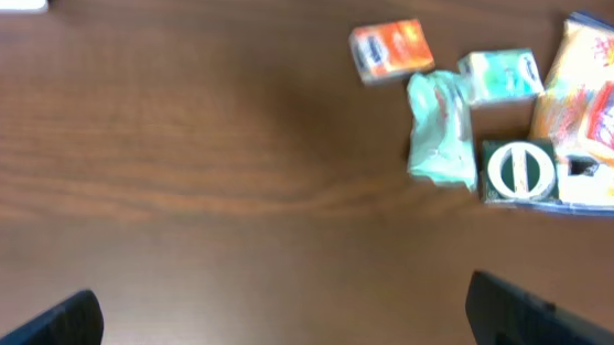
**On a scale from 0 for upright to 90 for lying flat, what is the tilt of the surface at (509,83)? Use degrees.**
89°

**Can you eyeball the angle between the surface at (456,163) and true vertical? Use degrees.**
66°

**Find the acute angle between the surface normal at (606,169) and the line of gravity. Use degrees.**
19°

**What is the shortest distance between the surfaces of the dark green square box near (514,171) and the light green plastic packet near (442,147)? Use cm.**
0.9 cm

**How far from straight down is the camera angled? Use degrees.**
16°

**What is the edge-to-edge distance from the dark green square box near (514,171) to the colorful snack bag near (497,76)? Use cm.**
3.9 cm

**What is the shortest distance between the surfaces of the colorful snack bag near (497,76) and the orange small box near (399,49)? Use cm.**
4.1 cm

